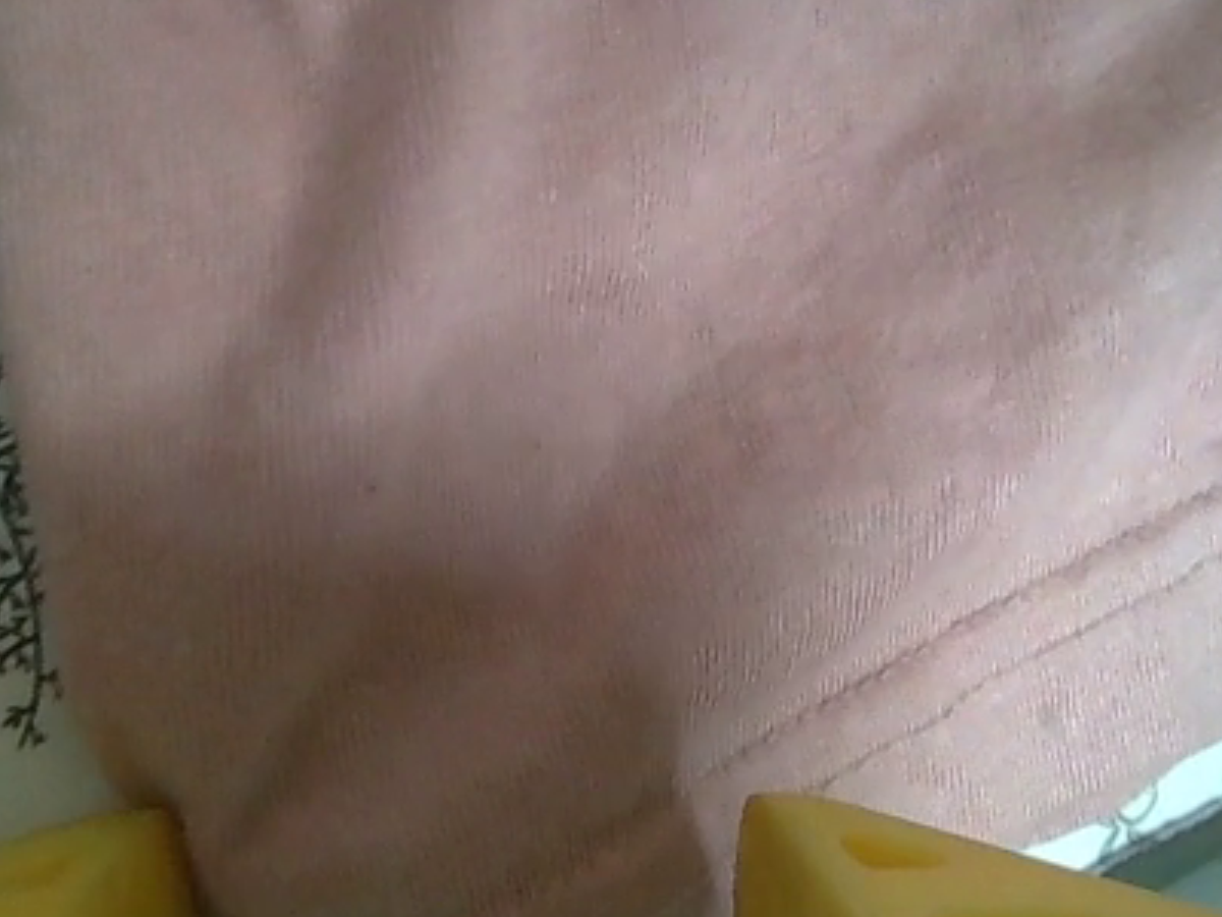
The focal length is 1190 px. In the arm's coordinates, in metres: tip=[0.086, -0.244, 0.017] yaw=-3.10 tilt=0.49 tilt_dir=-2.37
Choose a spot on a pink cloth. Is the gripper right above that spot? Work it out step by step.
Pink cloth: at (670, 291)
Spot straight below the gripper: (449, 840)
Error right in the image: about 0.022 m
Error up in the image: about 0.043 m
Image right, in the arm's axes = (cos(yaw), sin(yaw)) = (cos(-3.10), sin(-3.10)) = (-0.999, -0.042)
Image up, in the arm's axes = (-sin(yaw), cos(yaw)) = (0.042, -0.999)
Move = error right * image right + error up * image up = 0.022 * (-0.999, -0.042) + 0.043 * (0.042, -0.999) = (-0.020, -0.044) m
New position = tip + move = (0.086, -0.244) + (-0.020, -0.044) = (0.066, -0.288) m
Length of the move = sqrt((-0.020)^2 + (-0.044)^2) = 0.048 m
Lined up (within 0.02 m)? 0.048 >= 0.02, so no
